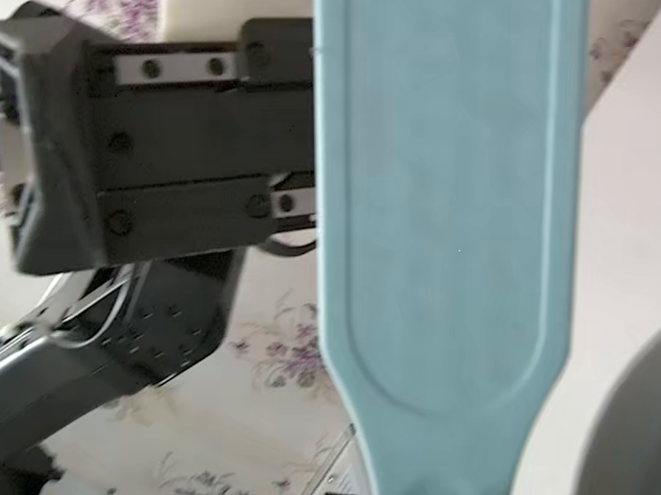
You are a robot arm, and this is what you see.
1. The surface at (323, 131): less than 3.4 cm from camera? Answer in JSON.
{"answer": false}
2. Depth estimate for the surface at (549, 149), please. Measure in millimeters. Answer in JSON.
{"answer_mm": 68}
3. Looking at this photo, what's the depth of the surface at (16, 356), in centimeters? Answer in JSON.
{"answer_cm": 32.5}
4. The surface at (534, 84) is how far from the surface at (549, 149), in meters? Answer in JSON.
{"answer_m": 0.007}
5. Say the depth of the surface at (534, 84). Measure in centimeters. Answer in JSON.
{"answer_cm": 6.6}
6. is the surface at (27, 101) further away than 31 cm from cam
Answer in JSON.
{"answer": false}
